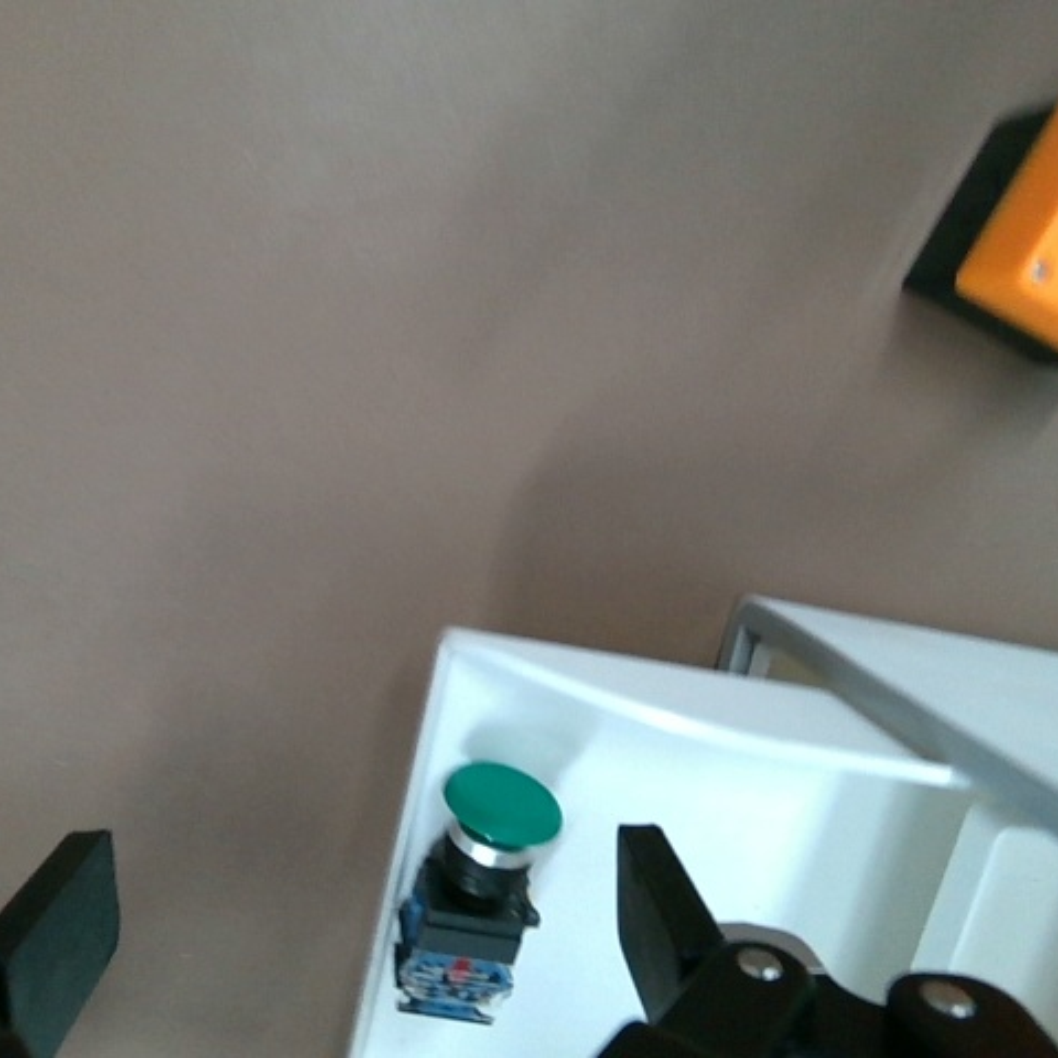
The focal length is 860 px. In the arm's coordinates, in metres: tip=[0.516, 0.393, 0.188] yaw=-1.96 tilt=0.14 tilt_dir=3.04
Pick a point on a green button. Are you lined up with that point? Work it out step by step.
Green button: at (508, 810)
Where the gripper would land: (372, 568)
Error right in the picture ≈ 0.040 m
Error up in the picture ≈ -0.044 m
Picture right, in the arm's axes = (cos(yaw), sin(yaw)) = (cos(-1.96), sin(-1.96)) = (-0.379, -0.925)
Picture up, in the arm's axes = (-sin(yaw), cos(yaw)) = (0.925, -0.379)
Move = error right * picture right + error up * picture up = 0.040 * (-0.379, -0.925) + (-0.044) * (0.925, -0.379) = (-0.056, -0.020) m
Goal = tip + move = (0.516, 0.393) + (-0.056, -0.020) = (0.460, 0.373) m
Distance to move = sqrt((-0.056)^2 + (-0.020)^2) = 0.059 m
Lined up (within 0.02 m)? 0.059 >= 0.02, so no
